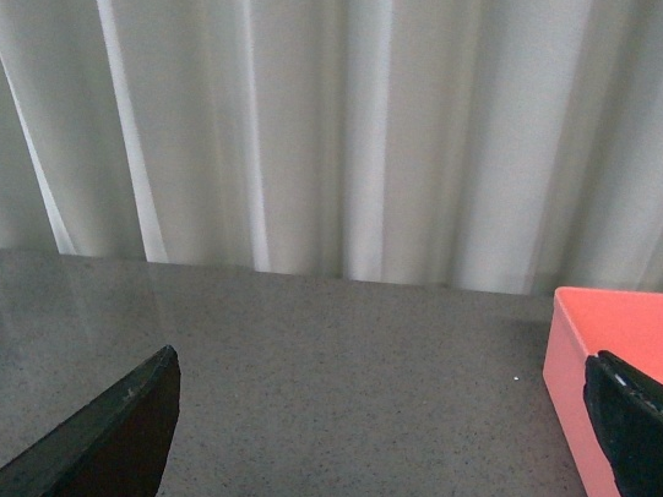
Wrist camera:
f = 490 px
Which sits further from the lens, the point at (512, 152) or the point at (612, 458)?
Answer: The point at (512, 152)
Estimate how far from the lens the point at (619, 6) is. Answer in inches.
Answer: 19.8 inches
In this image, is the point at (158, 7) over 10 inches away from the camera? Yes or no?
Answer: Yes
